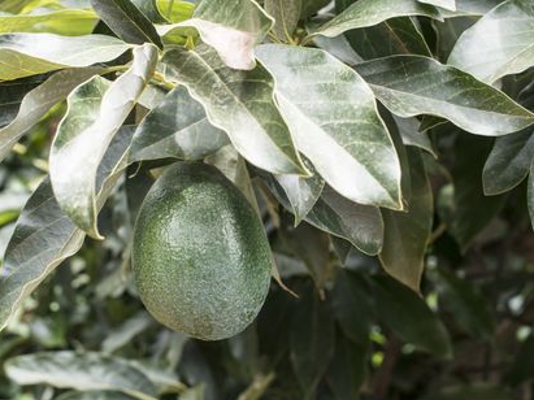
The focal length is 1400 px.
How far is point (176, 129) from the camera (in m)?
0.815
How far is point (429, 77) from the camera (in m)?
0.864
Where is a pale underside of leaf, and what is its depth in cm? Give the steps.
Location: (94, 135)
Edge pixels: (63, 208), (143, 44)
Size in pixels = sqrt((143 - 63)**2 + (208 - 44)**2) = 182 px
Real size ~ 9.8 cm
Depth = focal length * real size / size in pixels = 1400 * 9.8 / 182 = 75.4 cm
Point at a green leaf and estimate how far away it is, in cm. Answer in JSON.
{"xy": [44, 239], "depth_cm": 88.1}
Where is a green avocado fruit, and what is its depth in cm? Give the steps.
Location: (200, 253)
Edge pixels: (181, 162), (217, 339)
Size in pixels = sqrt((217 - 181)**2 + (339 - 162)**2) = 181 px
Real size ~ 10.8 cm
Depth = focal length * real size / size in pixels = 1400 * 10.8 / 181 = 83.5 cm
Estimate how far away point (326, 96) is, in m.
0.783
